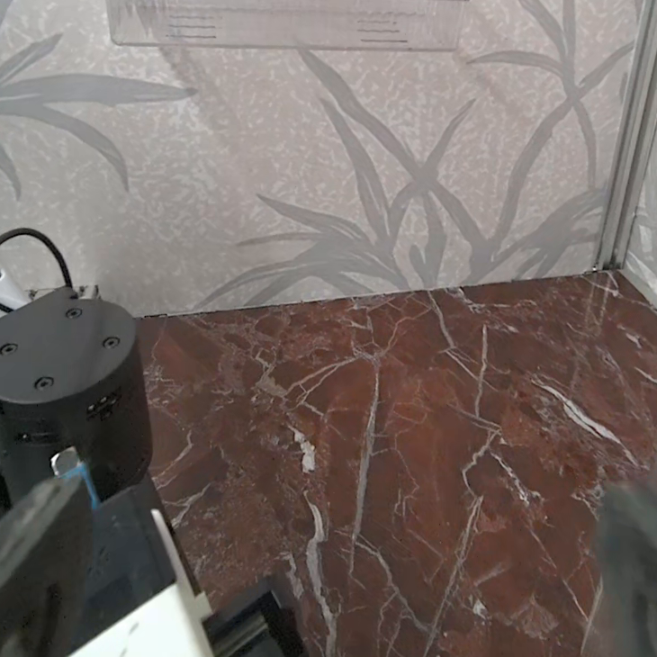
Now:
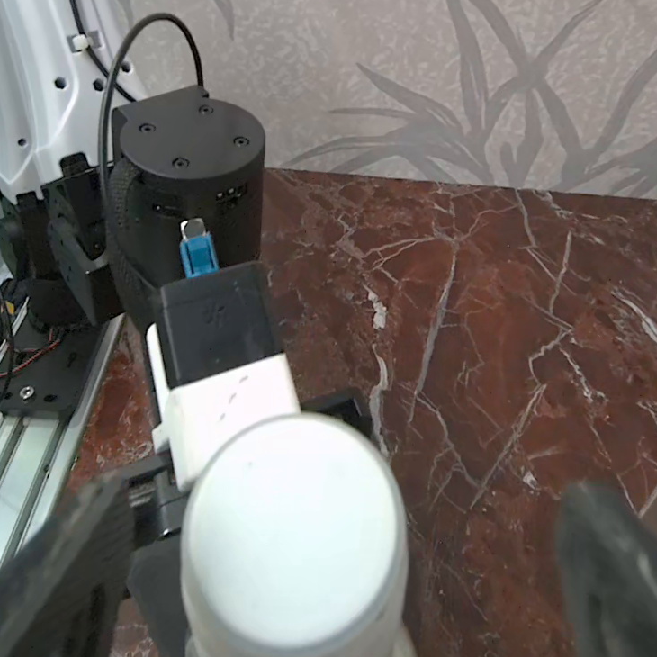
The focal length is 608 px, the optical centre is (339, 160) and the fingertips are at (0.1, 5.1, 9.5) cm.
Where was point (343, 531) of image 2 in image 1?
out of view
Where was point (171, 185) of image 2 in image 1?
[34, 411]
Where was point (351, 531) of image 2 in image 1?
out of view
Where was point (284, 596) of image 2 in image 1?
out of view
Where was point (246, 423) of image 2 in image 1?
out of view
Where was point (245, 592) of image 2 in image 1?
out of view
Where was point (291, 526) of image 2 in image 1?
out of view
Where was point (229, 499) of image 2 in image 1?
out of view
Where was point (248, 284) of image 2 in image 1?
[128, 516]
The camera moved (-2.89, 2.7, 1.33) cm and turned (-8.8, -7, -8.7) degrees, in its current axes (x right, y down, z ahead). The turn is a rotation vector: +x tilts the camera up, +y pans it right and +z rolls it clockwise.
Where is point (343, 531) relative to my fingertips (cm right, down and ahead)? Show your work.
Match in image 1: out of view, so can't triangulate
Estimated depth ≈ 10.4 cm
Right of the camera ≈ 0.1 cm
Down from the camera ≈ 5.9 cm
Offset = (right, down, depth) − fingertips = (0.1, 5.9, 10.4) − (0.1, 5.1, 9.5) = (0.0, 0.8, 0.9) cm
Between the fingers? maybe
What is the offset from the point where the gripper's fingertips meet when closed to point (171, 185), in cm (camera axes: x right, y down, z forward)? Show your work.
Match in image 1: (34, 411)
Lens distortion: small, but non-square pixels can throw off triangulation
Estimated depth ≈ 23.3 cm
Right of the camera = (x − centre x) × depth ÷ focal length = (171 − 339) × 23.3 ÷ 608 = -6.4 cm
Down from the camera = (y − centre y) × depth ÷ focal length = (185 − 160) × 23.3 ÷ 608 = 1.0 cm
Offset = (right, down, depth) − fingertips = (-6.4, 1.0, 23.3) − (0.1, 5.1, 9.5) = (-6.5, -4.1, 13.8) cm
Between the fingers? no
